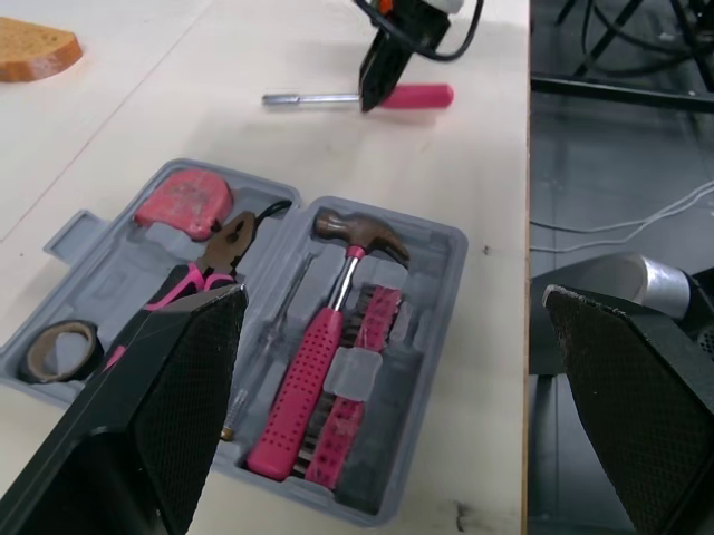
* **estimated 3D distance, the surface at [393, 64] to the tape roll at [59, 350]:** 33 centimetres
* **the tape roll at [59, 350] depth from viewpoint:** 27 centimetres
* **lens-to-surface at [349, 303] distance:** 29 centimetres
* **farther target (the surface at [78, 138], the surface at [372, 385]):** The surface at [78, 138]
